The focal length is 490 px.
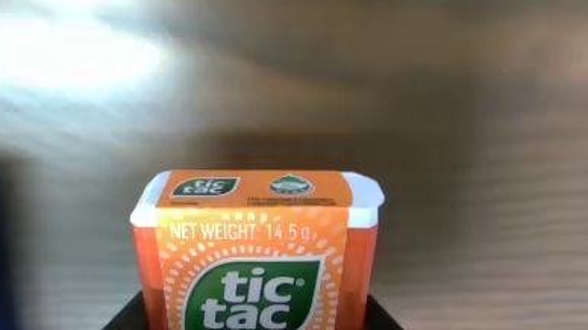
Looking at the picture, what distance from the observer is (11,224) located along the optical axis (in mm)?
113

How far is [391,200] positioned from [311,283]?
56mm

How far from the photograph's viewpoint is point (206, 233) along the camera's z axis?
0.237ft

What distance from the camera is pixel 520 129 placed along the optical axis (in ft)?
0.42

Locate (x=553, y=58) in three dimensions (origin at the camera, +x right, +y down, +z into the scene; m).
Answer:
(0.062, -0.026, 0.124)

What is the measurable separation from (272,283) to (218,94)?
0.05 m

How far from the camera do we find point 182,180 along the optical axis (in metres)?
0.08

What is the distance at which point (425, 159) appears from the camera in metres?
0.13

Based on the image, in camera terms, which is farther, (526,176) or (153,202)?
(526,176)

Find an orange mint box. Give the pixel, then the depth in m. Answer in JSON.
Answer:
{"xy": [259, 294], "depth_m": 0.076}

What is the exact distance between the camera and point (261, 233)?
73mm

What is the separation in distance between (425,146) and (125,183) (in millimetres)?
74

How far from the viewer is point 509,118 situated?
12.6 centimetres

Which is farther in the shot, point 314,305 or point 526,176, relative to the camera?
point 526,176

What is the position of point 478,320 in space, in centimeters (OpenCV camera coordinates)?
(5.0, 4.2, 14.2)

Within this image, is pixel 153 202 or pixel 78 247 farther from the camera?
pixel 78 247

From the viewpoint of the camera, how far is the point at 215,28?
10.8 centimetres
